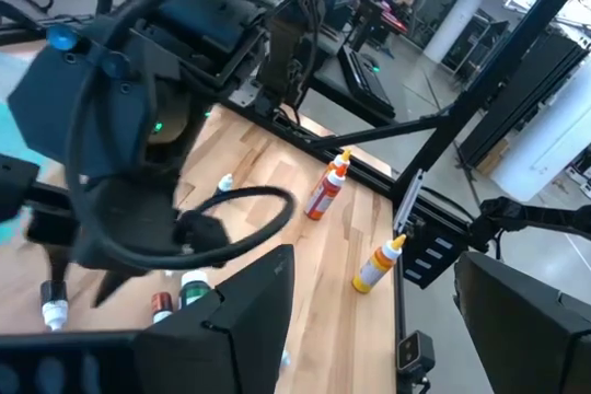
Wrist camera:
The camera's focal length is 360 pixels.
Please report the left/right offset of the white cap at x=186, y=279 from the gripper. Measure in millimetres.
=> left by 183
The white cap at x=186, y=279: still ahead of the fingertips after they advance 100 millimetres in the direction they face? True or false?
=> true
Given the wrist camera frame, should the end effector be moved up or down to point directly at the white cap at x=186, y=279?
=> down
